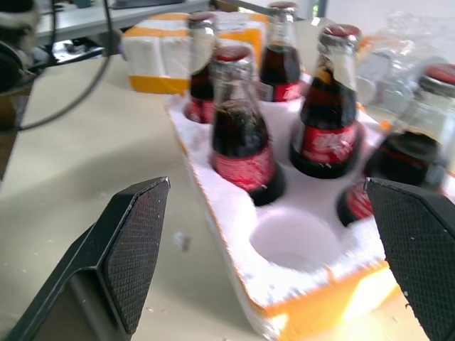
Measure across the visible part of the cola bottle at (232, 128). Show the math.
Actual size ≈ 4.1 cm
Endpoints: (213, 133), (263, 120)
Size in the image = √((263 − 213)² + (133 − 120)²) = 52 px
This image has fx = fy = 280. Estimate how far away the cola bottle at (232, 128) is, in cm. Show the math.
Distance from the camera = focal length × actual size ÷ size in the image = 280 × 4.1 ÷ 52 = 22.1 cm
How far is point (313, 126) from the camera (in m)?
0.236
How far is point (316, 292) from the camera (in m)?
0.155
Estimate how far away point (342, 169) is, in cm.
24.8
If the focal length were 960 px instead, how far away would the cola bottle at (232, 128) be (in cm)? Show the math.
Distance from the camera = focal length × actual size ÷ size in the image = 960 × 4.1 ÷ 52 = 75.7 cm
